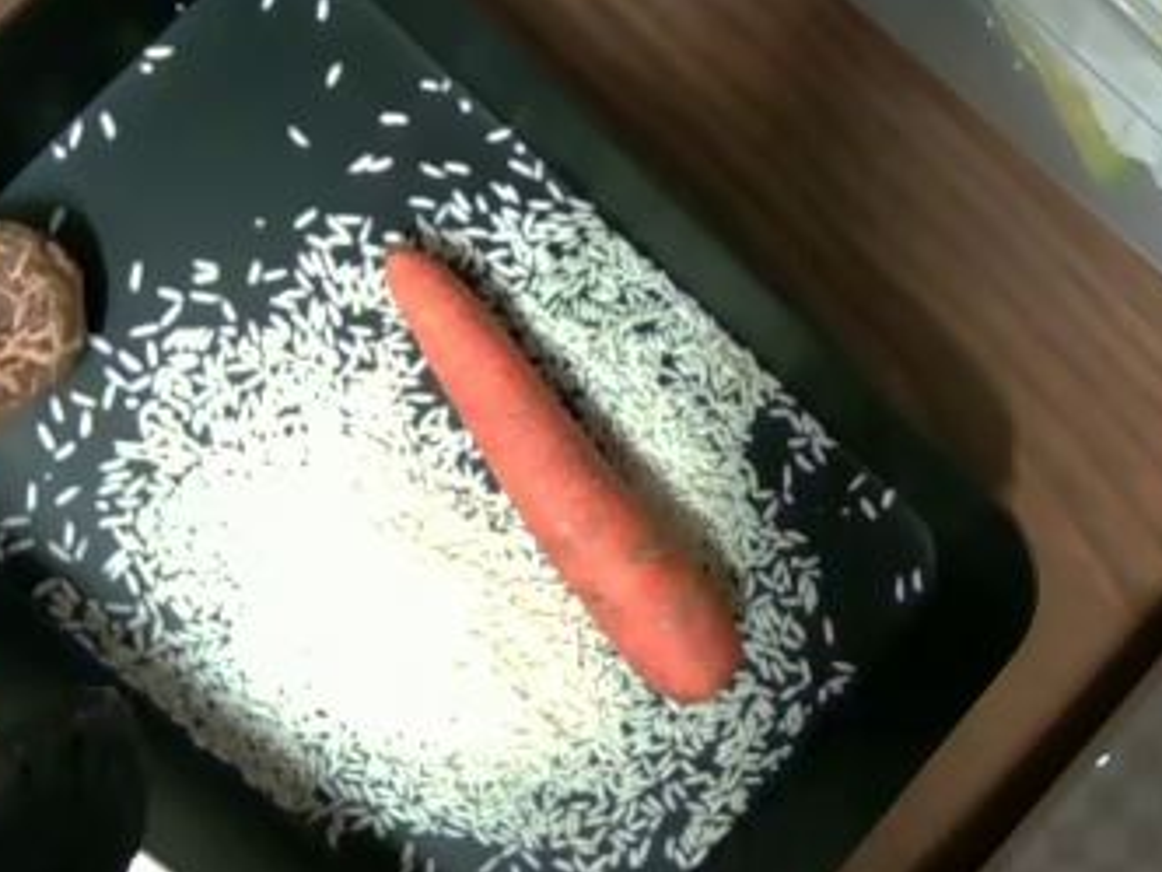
The length of the carrot at (624, 565) is about 13.6 cm.
From the image, the width of the carrot at (624, 565) is estimated at 2.3 cm.
